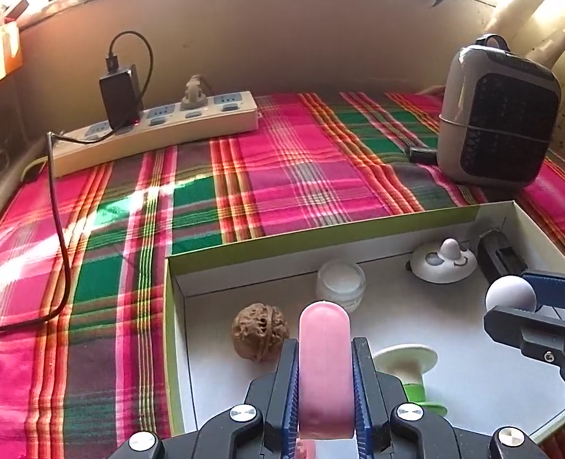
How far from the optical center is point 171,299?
0.158m

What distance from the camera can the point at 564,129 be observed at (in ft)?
1.680

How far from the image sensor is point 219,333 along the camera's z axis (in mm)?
171

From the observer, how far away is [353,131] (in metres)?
0.360

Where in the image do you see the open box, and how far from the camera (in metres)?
(264, 248), 0.180 metres

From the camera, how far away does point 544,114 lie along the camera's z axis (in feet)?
0.703

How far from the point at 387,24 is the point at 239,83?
0.252 m

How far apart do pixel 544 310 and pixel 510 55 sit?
211mm

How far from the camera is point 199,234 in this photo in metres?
0.231

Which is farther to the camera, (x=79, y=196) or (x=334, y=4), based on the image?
(x=334, y=4)

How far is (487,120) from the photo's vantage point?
230mm

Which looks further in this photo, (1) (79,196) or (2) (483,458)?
(1) (79,196)

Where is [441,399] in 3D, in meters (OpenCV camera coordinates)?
(0.078, 0.084, 0.135)

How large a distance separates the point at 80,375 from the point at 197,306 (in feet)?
0.278

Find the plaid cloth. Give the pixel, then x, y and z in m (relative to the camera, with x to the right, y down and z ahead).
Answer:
[145, 199], at (-0.119, -0.028, 0.270)

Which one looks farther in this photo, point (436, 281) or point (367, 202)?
point (367, 202)

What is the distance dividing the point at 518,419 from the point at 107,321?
243 millimetres

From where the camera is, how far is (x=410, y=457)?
2.28 inches

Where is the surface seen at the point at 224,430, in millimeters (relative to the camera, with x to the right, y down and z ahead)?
(-15, 48, 69)
